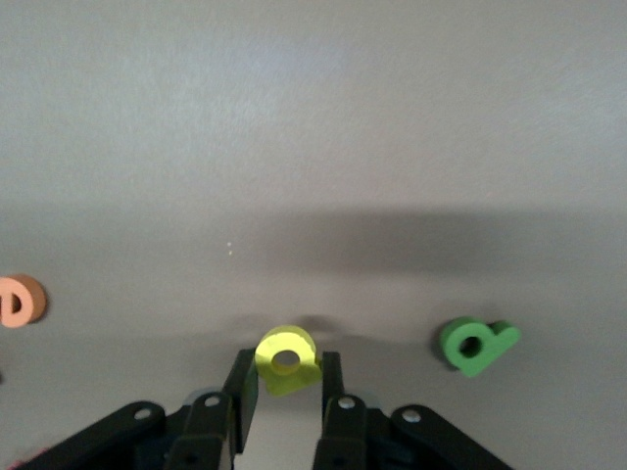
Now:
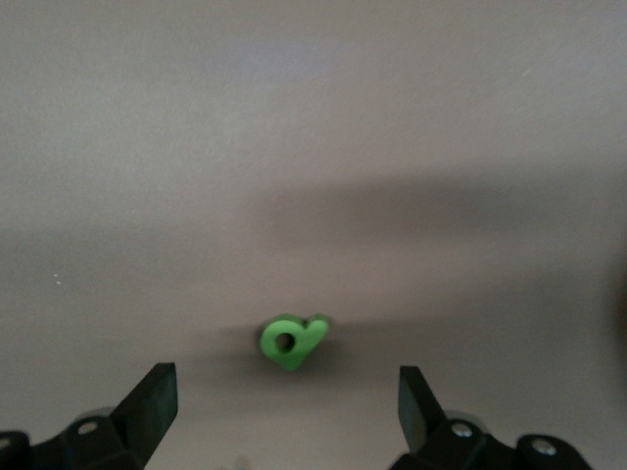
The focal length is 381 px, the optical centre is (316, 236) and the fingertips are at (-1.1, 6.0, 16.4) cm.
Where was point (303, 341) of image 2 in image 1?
[491, 347]
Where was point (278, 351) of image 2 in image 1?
[462, 354]
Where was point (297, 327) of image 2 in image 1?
[487, 333]
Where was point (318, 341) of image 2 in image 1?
[506, 349]
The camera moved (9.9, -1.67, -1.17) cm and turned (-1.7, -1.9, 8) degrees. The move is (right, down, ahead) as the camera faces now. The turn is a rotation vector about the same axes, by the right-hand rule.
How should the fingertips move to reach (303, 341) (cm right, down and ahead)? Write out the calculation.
Same point in image 1: (491, 347)
Lens distortion: small
Corrected for the turn = (491, 347) rotated by (1.7, 1.9, -8) degrees = (518, 310)
Parallax in x = 518 - 303 = 215 px
Pixels from centre = 518 - 316 = 202 px
Depth = (focal length × move right - pixels from centre × move ahead) / parallax = (381 × 9.9 - 202 × (-1.17)) / 215 = (3771.9 - (-236.34)) / 215 = 4008.24 / 215 = 18.6 cm
Right of the camera = (x - centre x) × depth / focal length = (303 - 316) × 18.6 / 381 = -0.6 cm
Down from the camera = (y - centre y) × depth / focal length = (341 - 236) × 18.6 / 381 = 5.1 cm
Offset = (right, down, depth) - fingertips = (-0.6, 5.1, 18.6) - (-1.1, 6.0, 16.4) = (0.5, -0.9, 2.2) cm
Would the fingertips close on that exact spot? no
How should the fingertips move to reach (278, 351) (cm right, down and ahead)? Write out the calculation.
Same point in image 1: (462, 354)
Lens distortion: small
Corrected for the turn = (462, 354) rotated by (1.7, 1.9, -8) degrees = (490, 321)
Parallax in x = 490 - 278 = 212 px
Pixels from centre = 490 - 316 = 174 px
Depth = (focal length × move right - pixels from centre × move ahead) / parallax = (381 × 9.9 - 174 × (-1.17)) / 212 = (3771.9 - (-203.58)) / 212 = 3975.48 / 212 = 18.8 cm
Right of the camera = (x - centre x) × depth / focal length = (278 - 316) × 18.8 / 381 = -1.9 cm
Down from the camera = (y - centre y) × depth / focal length = (351 - 236) × 18.8 / 381 = 5.7 cm
Offset = (right, down, depth) - fingertips = (-1.9, 5.7, 18.8) - (-1.1, 6.0, 16.4) = (-0.8, -0.3, 2.4) cm
Would the fingertips close on that exact spot? no
